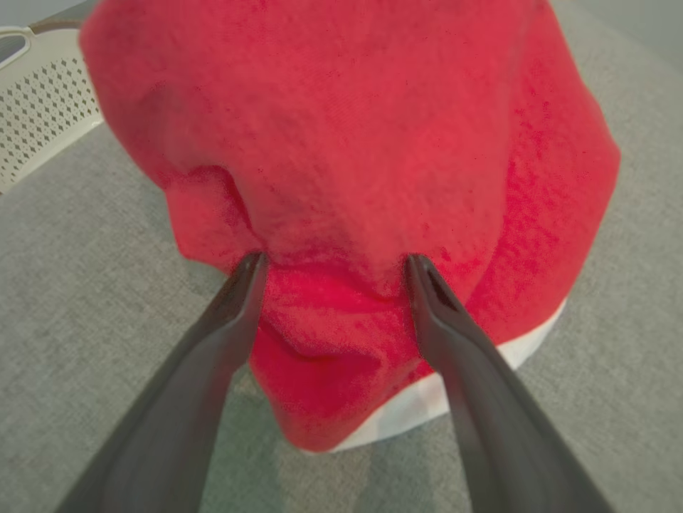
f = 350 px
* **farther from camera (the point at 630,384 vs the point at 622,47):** point at 622,47
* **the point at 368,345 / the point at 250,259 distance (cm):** 4
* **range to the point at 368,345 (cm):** 10
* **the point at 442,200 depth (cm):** 10
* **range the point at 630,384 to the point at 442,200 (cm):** 9
